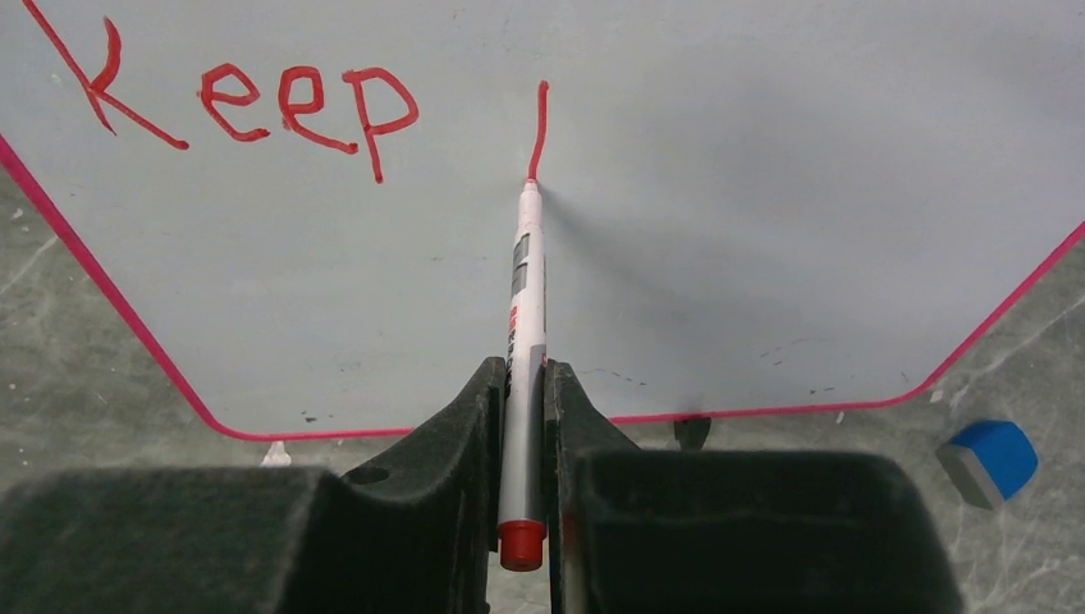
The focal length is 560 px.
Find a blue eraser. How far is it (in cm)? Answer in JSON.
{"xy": [988, 459], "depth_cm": 36.0}
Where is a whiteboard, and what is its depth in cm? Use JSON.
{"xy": [811, 178], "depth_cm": 21.3}
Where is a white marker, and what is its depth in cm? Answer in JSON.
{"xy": [521, 514], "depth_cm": 10.4}
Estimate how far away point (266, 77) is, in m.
0.17
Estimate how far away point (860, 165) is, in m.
0.21
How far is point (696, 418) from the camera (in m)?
0.34
